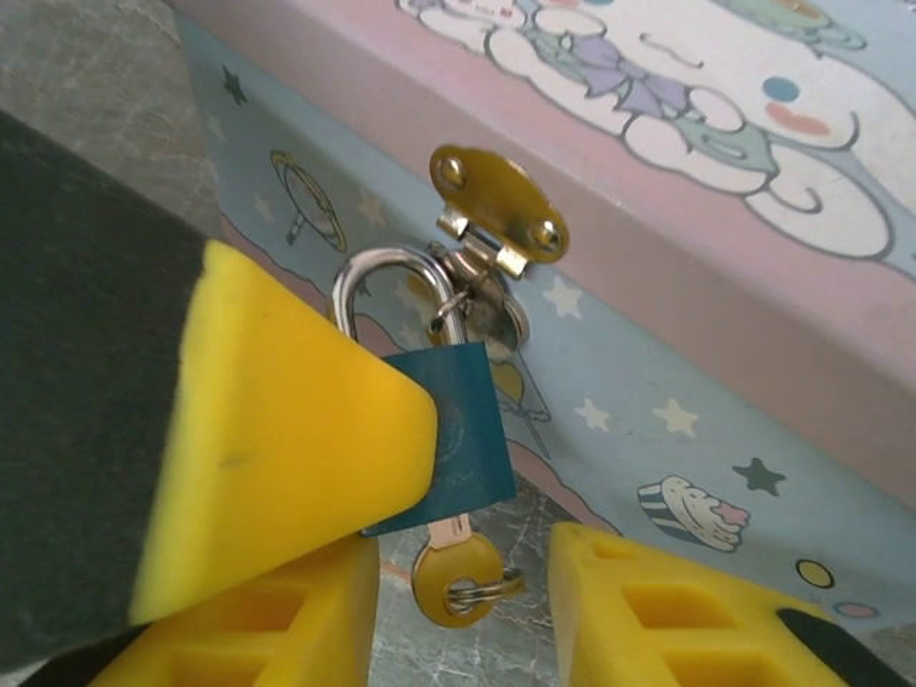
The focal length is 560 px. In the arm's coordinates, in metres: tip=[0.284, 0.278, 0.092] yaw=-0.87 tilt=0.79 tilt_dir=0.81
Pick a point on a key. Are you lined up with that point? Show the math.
Key: pixel (452, 584)
Spot straight below the gripper: (466, 549)
Gap right in the picture ≈ -0.002 m
Gap up in the picture ≈ -0.005 m
Picture right, in the arm's axes = (cos(yaw), sin(yaw)) = (cos(-0.87), sin(-0.87)) = (0.645, -0.764)
Picture up, in the arm's axes = (-sin(yaw), cos(yaw)) = (0.764, 0.645)
Move = gap right · picture right + gap up · picture up = -0.002 · (0.645, -0.764) + (-0.005) · (0.764, 0.645) = (-0.005, -0.002) m
Goal = tip + move = (0.284, 0.278) + (-0.005, -0.002) = (0.279, 0.276) m
Length of the move = √((-0.005)² + (-0.002)²) = 0.005 m
Lined up (within 0.02 m)? 0.005 < 0.02, so yes
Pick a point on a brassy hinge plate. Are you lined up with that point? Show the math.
Brassy hinge plate: pixel (501, 206)
Spot straight below the gripper: (466, 549)
Gap right in the picture ≈ 0.007 m
Gap up in the picture ≈ 0.046 m
Picture right, in the arm's axes = (cos(yaw), sin(yaw)) = (cos(-0.87), sin(-0.87)) = (0.645, -0.764)
Picture up, in the arm's axes = (-sin(yaw), cos(yaw)) = (0.764, 0.645)
Move = gap right · picture right + gap up · picture up = 0.007 · (0.645, -0.764) + 0.046 · (0.764, 0.645) = (0.040, 0.024) m
Goal = tip + move = (0.284, 0.278) + (0.040, 0.024) = (0.324, 0.302) m
Length of the move = √(0.040² + 0.024²) = 0.047 m
Lined up (within 0.02 m)? 0.047 ≥ 0.02, so no
